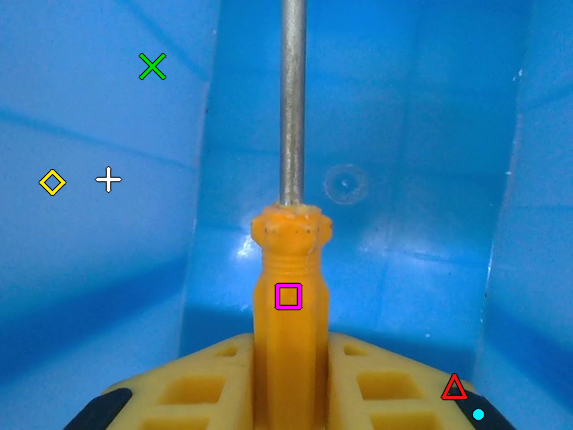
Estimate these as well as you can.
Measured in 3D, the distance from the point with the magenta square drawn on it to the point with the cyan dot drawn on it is 3.9 cm.
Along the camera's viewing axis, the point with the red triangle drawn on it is 6.4 cm out.
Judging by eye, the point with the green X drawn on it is 10.6 cm from the camera.
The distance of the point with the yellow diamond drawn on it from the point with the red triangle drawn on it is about 9.1 cm.
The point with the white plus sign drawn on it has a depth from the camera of 9.4 cm.
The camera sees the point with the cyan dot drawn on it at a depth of 5.6 cm.
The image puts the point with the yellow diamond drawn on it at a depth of 7.6 cm.
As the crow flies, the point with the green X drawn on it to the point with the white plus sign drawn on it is 3.8 cm.
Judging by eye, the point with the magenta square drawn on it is 7.4 cm from the camera.
